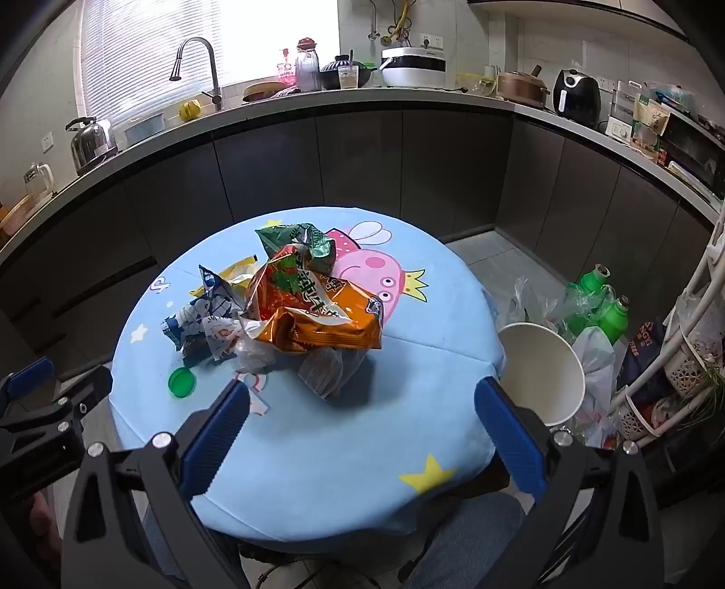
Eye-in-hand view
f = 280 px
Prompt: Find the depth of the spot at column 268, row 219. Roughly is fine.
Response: 53 cm

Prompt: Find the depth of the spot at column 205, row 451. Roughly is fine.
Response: 7 cm

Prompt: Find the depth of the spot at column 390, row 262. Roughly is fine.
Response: 42 cm

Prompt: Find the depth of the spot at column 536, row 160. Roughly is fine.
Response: 107 cm

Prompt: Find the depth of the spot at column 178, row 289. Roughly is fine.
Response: 39 cm

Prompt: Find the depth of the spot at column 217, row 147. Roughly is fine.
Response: 69 cm

